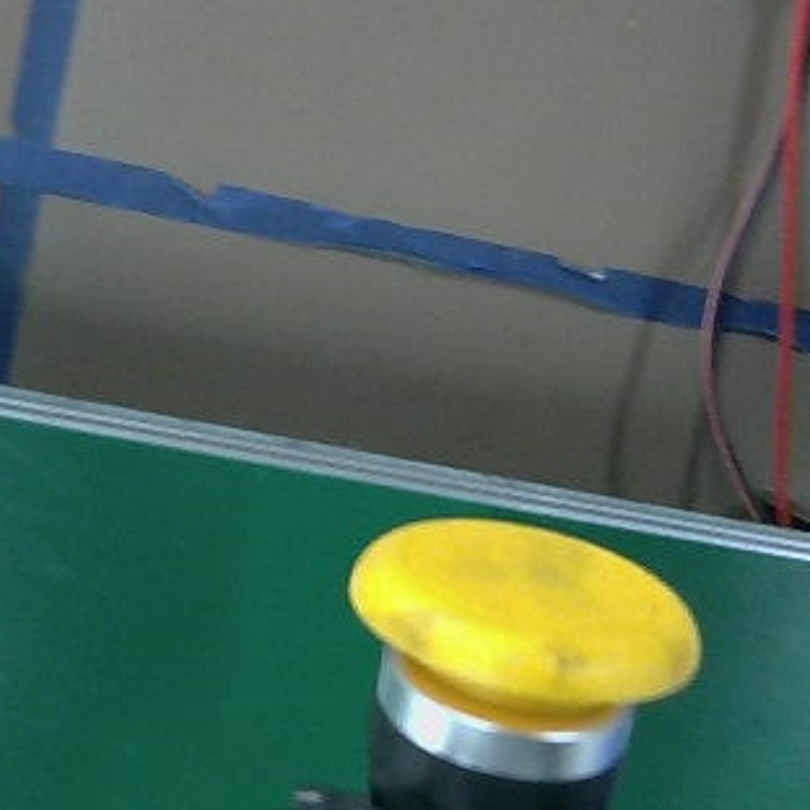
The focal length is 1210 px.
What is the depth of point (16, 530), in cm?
20.6
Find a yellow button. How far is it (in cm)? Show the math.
Location: (525, 619)
Edges: (351, 576), (694, 669)
Size in pixels = √((694 - 351)² + (669 - 576)²) = 355 px
Physical size ≈ 4.3 cm
Depth = focal length × physical size / size in pixels = 1210 × 4.3 / 355 = 14.7 cm
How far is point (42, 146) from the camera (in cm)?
26.3
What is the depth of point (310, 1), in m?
0.262
